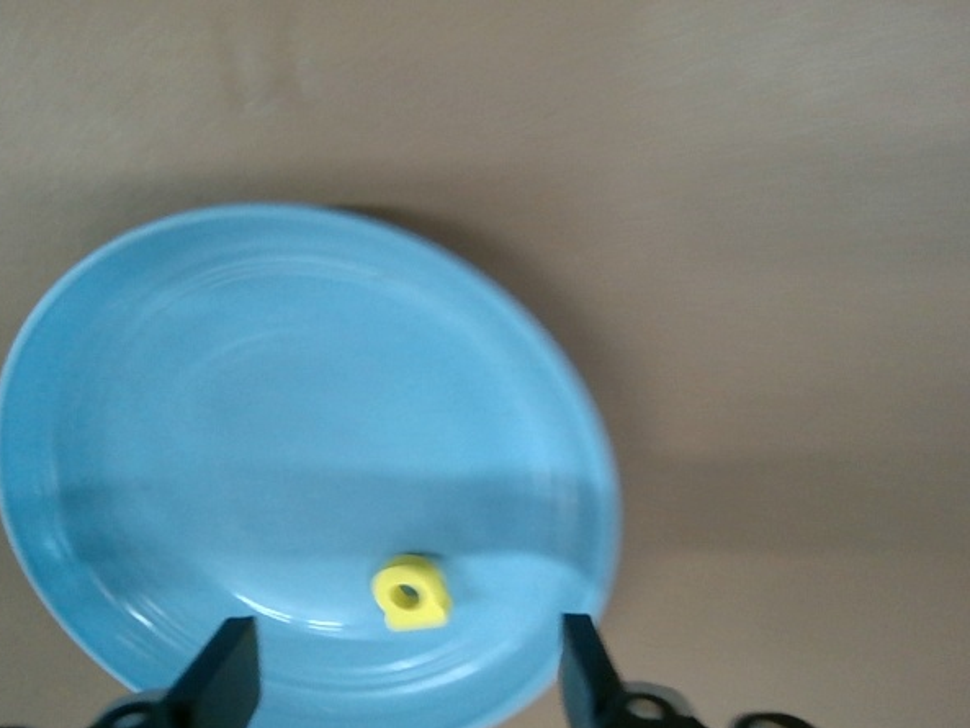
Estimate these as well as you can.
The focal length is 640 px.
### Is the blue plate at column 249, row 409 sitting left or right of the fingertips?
left

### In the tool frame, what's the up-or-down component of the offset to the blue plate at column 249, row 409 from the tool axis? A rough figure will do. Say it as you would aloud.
up by two inches

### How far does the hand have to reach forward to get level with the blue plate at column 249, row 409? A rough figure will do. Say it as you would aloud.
two inches

